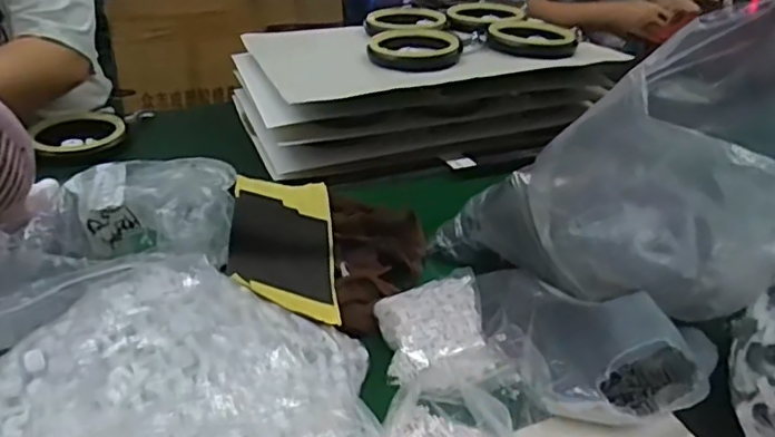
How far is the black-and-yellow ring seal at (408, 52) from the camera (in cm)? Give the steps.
Edge pixels: (366, 49), (462, 49)
Real size ≈ 13.7 cm
Size in pixels = 462 − 366 = 96 px
Focal length ≈ 650 px
Distance from the camera = focal length × real size / size in pixels = 650 × 13.7 / 96 = 92.8 cm
